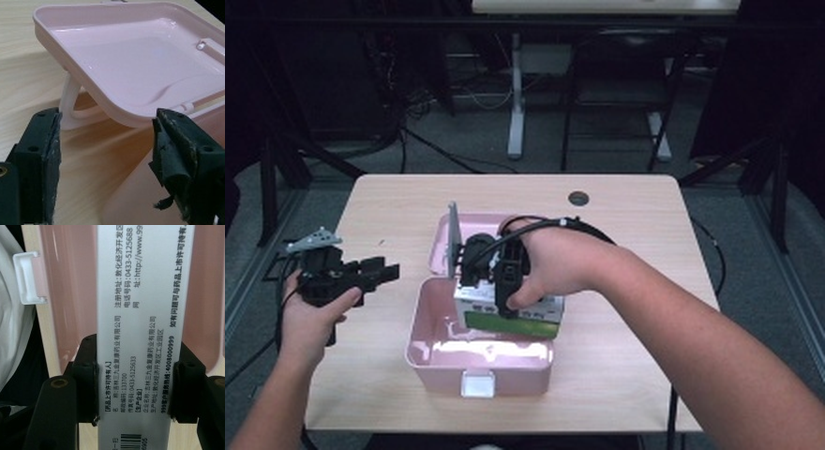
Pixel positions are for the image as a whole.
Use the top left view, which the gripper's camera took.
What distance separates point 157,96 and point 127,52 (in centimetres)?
7.7

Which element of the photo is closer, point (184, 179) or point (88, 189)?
point (184, 179)

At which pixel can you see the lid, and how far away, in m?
(149, 63), 0.273 m

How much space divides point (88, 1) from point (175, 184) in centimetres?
47.8

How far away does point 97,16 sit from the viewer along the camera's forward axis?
0.285 metres

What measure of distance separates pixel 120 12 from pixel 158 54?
6.7 cm

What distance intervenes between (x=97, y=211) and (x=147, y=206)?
0.076 metres

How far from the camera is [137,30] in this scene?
0.320 m

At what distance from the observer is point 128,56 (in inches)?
10.69

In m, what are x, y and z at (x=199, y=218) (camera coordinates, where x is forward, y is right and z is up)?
(0.082, 0.026, -0.032)

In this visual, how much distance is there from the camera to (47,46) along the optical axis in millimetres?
225

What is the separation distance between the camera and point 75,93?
0.747 ft

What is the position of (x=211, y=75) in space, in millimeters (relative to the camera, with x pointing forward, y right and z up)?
(268, 96, 37)

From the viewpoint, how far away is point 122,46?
28.1 centimetres

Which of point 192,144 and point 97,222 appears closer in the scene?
point 192,144

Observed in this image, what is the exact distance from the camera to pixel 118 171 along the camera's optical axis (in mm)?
283

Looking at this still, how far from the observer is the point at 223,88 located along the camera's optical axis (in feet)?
0.769

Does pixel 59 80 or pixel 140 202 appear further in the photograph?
pixel 59 80
